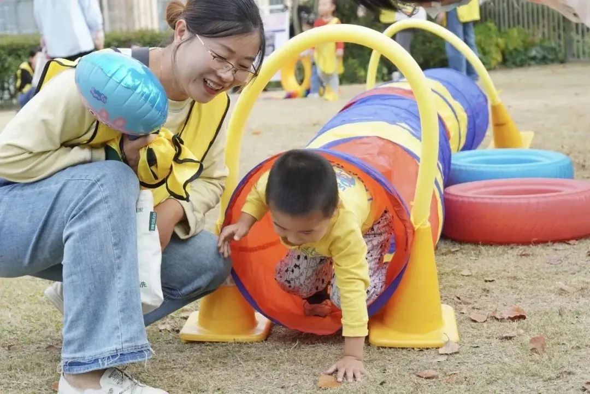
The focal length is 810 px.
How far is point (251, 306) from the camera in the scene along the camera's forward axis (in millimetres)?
3168

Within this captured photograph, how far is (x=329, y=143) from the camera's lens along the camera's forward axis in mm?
3744

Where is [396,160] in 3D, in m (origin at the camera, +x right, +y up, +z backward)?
(0.46, 0.16, -3.63)

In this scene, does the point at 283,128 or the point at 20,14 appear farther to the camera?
the point at 20,14

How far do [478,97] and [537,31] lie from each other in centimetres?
1453

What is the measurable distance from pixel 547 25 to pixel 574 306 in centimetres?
1754

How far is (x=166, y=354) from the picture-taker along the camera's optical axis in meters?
2.96

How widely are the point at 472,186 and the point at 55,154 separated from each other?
9.43 feet

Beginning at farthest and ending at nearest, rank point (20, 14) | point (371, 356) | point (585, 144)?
point (20, 14) > point (585, 144) > point (371, 356)

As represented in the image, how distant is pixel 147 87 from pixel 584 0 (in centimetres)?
144

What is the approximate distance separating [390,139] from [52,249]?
180cm

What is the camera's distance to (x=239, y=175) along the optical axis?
19.8ft

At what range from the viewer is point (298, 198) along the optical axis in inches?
102

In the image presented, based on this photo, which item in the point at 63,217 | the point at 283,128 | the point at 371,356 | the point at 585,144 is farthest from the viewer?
the point at 283,128

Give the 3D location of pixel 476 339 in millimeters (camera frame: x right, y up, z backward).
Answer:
(659, -516, -2928)

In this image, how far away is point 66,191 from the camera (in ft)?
7.91

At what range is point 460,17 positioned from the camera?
9000mm

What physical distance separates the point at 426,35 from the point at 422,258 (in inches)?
592

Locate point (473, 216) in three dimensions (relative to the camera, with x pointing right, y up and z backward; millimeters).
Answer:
(953, -103, -4301)

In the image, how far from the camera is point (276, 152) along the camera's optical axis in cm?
708

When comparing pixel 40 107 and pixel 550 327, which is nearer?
pixel 40 107

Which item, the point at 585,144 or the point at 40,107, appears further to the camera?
the point at 585,144

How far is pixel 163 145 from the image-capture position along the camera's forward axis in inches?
99.6
